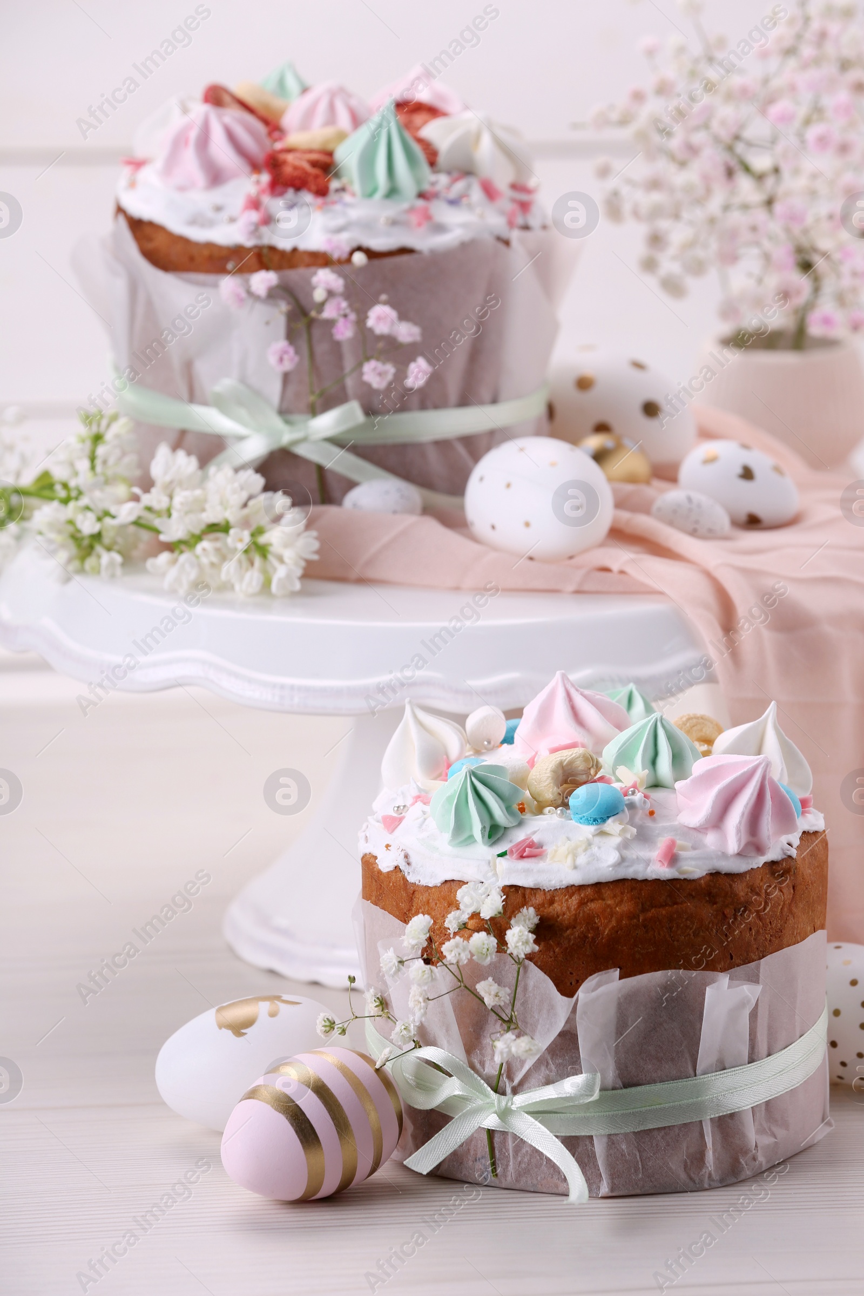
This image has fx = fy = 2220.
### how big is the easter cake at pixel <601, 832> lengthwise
12.1 centimeters

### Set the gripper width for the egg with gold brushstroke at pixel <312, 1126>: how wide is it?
3.7 centimeters

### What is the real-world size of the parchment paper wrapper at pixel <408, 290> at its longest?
14.4 centimeters

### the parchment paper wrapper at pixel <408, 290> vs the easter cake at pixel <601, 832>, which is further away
the parchment paper wrapper

